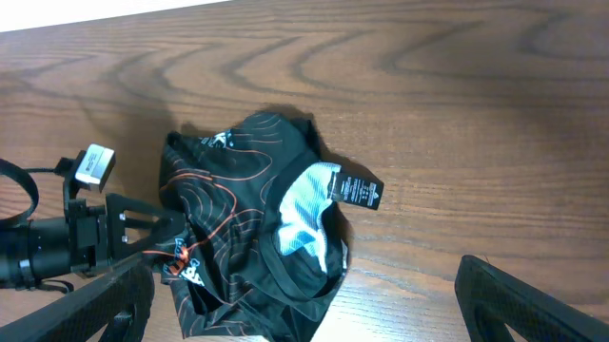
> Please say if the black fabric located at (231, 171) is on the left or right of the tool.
Left.
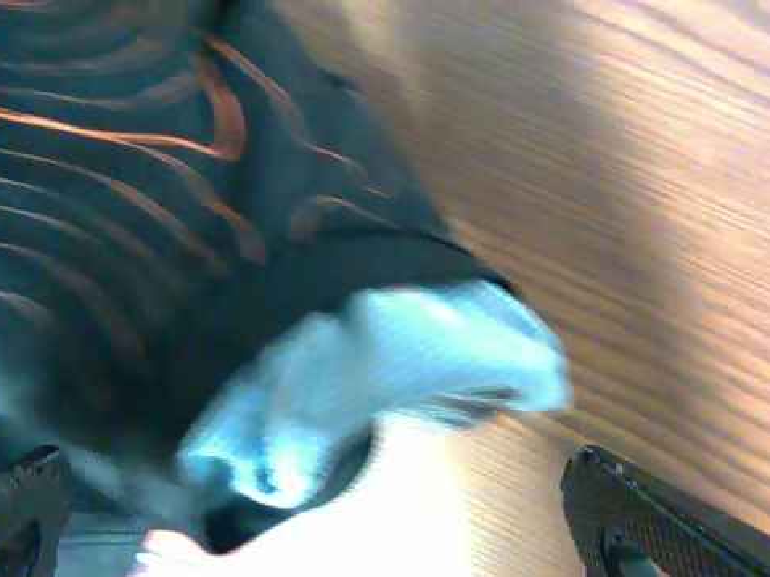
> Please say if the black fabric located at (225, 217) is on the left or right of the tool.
Left.
